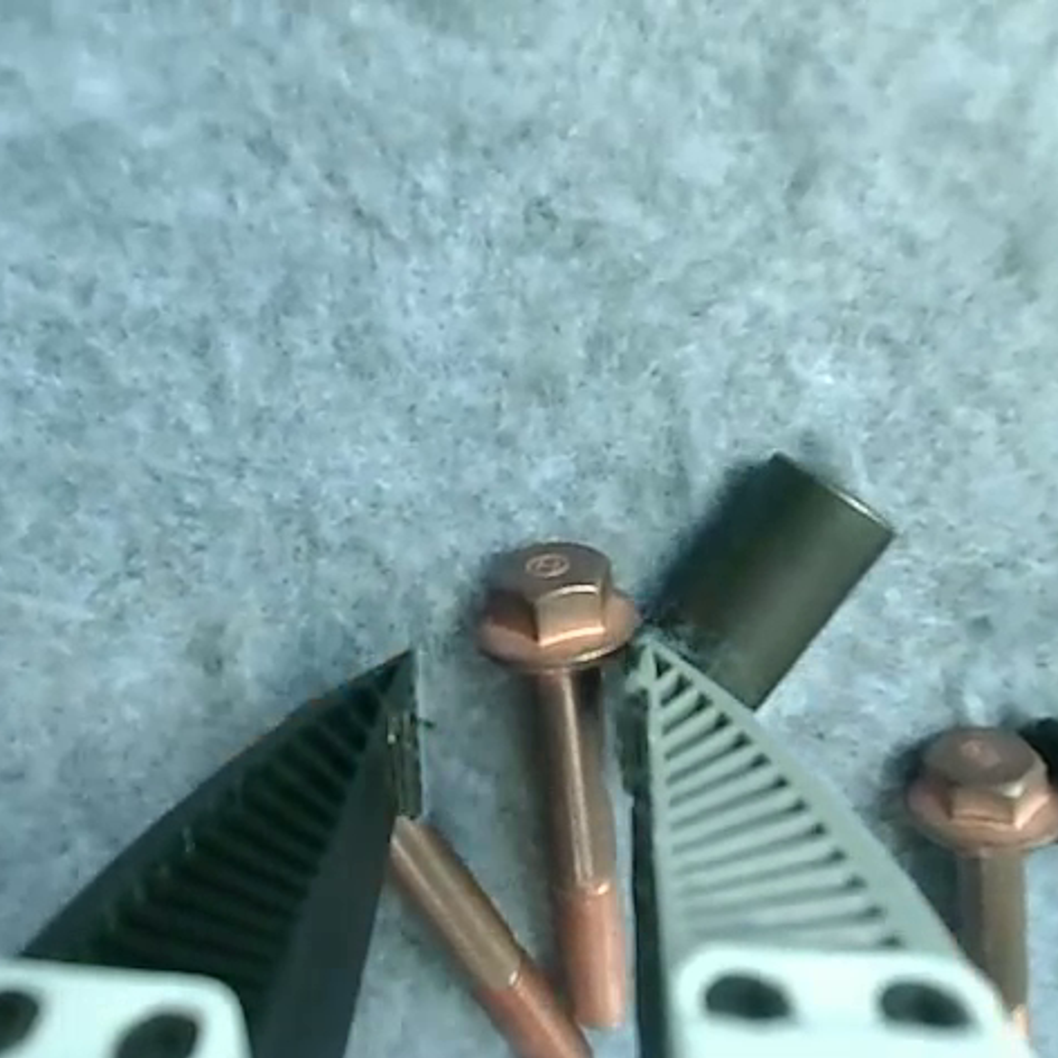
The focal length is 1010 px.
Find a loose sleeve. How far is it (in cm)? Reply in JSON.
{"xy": [774, 572], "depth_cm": 12.4}
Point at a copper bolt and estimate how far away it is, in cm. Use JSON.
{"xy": [570, 785], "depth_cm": 13.2}
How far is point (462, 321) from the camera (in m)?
0.121
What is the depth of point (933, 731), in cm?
14.9
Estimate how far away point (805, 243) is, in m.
0.126
